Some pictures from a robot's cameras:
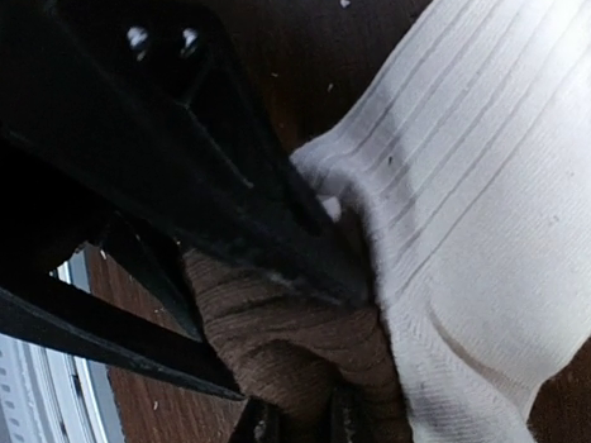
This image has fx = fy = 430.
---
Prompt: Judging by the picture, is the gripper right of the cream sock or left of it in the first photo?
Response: Left

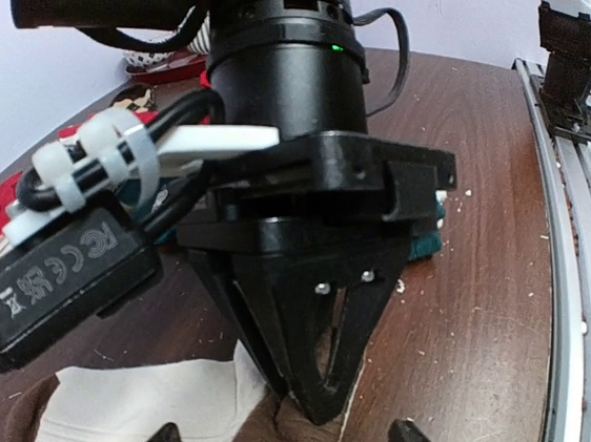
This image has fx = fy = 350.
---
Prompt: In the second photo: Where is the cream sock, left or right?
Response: Left

